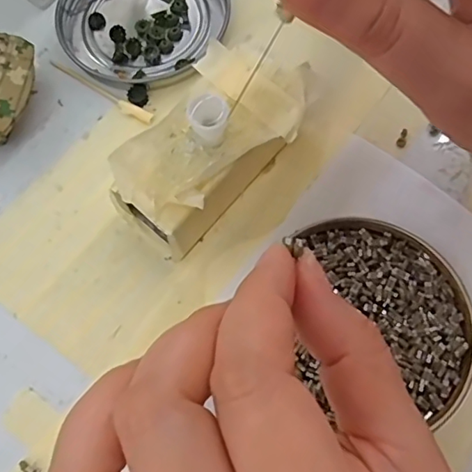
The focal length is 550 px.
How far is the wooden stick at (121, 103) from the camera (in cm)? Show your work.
Edges: (50, 63), (153, 118)
True span: about 5.2 cm
Apparent span = sqrt((153 - 50)^2 + (118 - 63)^2) = 117 px
Distance = focal length * true span / apparent span = 550 * 5.2 / 117 = 24.4 cm
